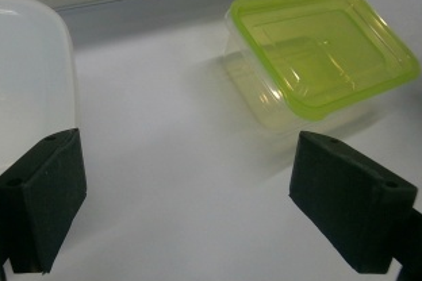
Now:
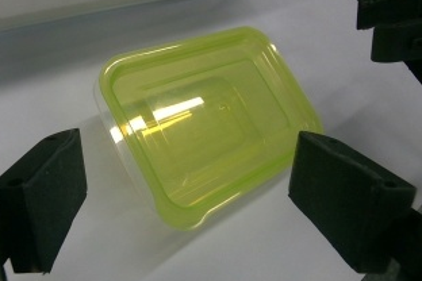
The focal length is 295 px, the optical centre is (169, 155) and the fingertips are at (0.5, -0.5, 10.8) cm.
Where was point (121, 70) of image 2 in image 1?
[242, 11]
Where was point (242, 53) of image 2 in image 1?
[335, 5]
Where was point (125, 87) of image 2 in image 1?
[247, 22]
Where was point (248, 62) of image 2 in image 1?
[340, 12]
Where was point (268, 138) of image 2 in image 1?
[361, 72]
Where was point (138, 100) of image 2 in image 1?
[258, 33]
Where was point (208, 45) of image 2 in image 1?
out of view
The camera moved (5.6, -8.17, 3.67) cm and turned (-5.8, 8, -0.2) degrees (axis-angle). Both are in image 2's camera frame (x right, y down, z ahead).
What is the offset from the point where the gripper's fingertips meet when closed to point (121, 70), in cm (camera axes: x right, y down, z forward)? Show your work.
Match in image 1: (242, 11)
Lens distortion: small
With the camera's turn undone = (242, 11) rotated by (5.8, -8, 0.2) degrees = (203, -24)
Disparity in y = -24 − 70 = -94 px
Pixels from centre = -24 − 155 = -179 px
Depth = (focal length × move down − pixels from centre × move ahead) ÷ disparity = (295 × (-8.17) − (-179) × 3.67) ÷ (-94) = (-2410.15 − (-656.93)) ÷ (-94) = -1753.22 ÷ (-94) = 18.7 cm
Right of the camera = (x − centre x) × depth ÷ focal length = (121 − 169) × 18.7 ÷ 295 = -3.0 cm
Down from the camera = (y − centre y) × depth ÷ focal length = (70 − 155) × 18.7 ÷ 295 = -5.4 cm
From the fingertips = (right, down, depth) − fingertips = (-3.0, -5.4, 18.7) − (0.5, -0.5, 10.8) = (-3.5, -4.9, 7.9) cm
Between the fingers? no
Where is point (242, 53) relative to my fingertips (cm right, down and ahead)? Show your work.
Match in image 1: (335, 5)
Lens distortion: small
With the camera's turn undone = (335, 5) rotated by (5.8, -8, 0.2) degrees = (293, -22)
Disparity in y = -22 − 53 = -75 px
Pixels from centre = -22 − 155 = -177 px
Depth = (focal length × move down − pixels from centre × move ahead) ÷ disparity = (295 × (-8.17) − (-177) × 3.67) ÷ (-75) = (-2410.15 − (-649.59)) ÷ (-75) = -1760.56 ÷ (-75) = 23.5 cm
Right of the camera = (x − centre x) × depth ÷ focal length = (242 − 169) × 23.5 ÷ 295 = 5.8 cm
Down from the camera = (y − centre y) × depth ÷ focal length = (53 − 155) × 23.5 ÷ 295 = -8.1 cm
From the fingertips = (right, down, depth) − fingertips = (5.8, -8.1, 23.5) − (0.5, -0.5, 10.8) = (5.3, -7.6, 12.7) cm
Between the fingers? no
